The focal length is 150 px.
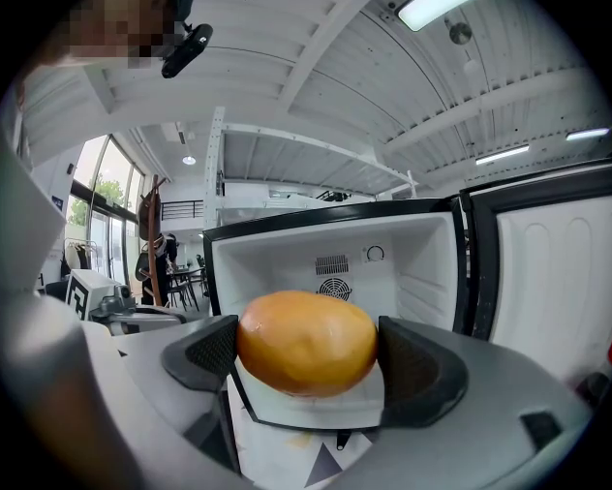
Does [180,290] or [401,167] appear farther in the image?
[401,167]

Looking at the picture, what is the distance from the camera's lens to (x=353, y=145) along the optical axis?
6.045ft

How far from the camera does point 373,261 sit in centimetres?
37.1

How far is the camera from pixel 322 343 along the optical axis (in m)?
0.06

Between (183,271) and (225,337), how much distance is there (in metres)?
3.02

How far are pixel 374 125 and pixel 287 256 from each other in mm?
2479

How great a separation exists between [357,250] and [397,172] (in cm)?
144.6

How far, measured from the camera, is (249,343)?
0.219 feet

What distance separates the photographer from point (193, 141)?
3111mm

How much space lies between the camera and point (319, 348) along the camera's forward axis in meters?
0.06

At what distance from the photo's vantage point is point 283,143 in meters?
0.77

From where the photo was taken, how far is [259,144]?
29.37 inches

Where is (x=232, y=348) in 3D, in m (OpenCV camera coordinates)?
(-0.043, 0.061, 0.071)

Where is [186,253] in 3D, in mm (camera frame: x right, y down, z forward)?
(-4718, 319, 4856)

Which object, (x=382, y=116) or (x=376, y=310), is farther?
(x=382, y=116)

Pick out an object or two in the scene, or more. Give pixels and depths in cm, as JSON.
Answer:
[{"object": "fruit", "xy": [307, 344], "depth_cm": 6.2}]

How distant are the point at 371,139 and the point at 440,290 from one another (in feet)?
8.82

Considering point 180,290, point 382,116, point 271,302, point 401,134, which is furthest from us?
point 180,290
